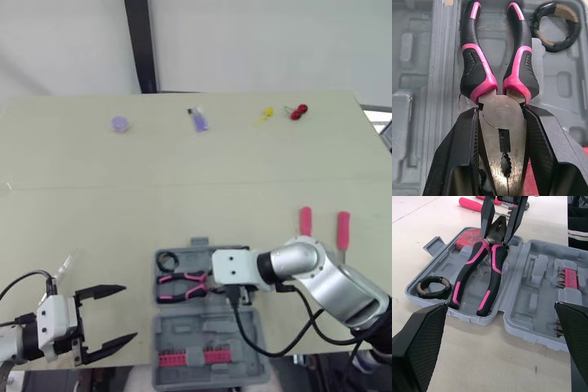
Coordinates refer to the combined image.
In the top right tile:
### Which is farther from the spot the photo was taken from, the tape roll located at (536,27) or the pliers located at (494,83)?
The tape roll, I'd say.

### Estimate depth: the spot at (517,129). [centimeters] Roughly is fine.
The camera is 9 cm from the spot at (517,129).

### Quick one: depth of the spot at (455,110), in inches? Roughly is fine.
5 in from the camera.

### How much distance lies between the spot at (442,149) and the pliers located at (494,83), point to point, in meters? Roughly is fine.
Close to 0.05 m.

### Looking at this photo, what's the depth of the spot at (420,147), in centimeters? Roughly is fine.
13 cm.

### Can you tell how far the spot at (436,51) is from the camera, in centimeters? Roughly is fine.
Its depth is about 13 cm.

